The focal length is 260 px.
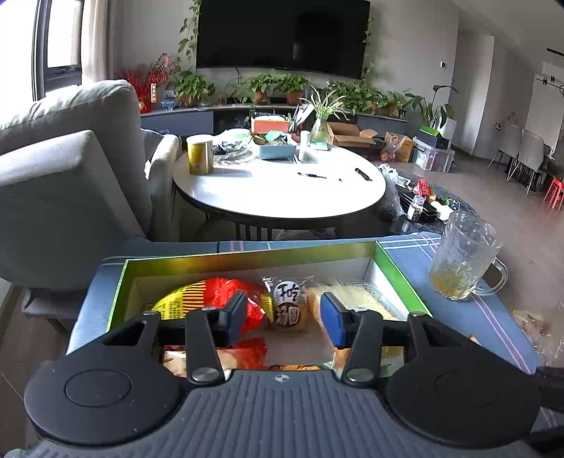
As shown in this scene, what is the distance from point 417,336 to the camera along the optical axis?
74 millimetres

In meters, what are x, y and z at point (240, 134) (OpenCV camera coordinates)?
(-0.171, -0.419, 1.033)

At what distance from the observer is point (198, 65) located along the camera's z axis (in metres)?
1.832

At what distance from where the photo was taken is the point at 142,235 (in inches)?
21.85

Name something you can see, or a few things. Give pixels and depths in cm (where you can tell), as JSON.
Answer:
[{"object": "red-yellow bag", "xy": [211, 292], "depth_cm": 23.4}, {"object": "green snack box", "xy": [397, 267]}, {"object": "plastic bag", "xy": [535, 331]}, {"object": "grey sofa", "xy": [63, 176], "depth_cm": 25.2}, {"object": "round white table", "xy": [282, 186], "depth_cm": 75.3}, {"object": "glass mug", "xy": [461, 260]}]

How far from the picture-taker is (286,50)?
193.5 cm

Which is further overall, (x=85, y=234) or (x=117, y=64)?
(x=117, y=64)

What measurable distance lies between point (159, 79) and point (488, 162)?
15.777 ft

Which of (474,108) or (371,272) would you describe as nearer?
(371,272)

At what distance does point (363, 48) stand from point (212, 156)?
2285 mm

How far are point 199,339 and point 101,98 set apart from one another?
428 mm

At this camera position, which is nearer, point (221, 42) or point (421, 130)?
point (221, 42)

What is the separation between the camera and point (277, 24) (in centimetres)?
176.7

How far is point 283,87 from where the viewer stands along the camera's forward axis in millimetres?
2047

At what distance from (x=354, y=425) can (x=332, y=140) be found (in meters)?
2.230

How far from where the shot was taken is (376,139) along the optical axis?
93.51 inches

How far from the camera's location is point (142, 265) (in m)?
0.233

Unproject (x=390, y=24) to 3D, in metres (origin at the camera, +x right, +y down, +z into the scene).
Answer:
(1.136, -2.226, 1.931)
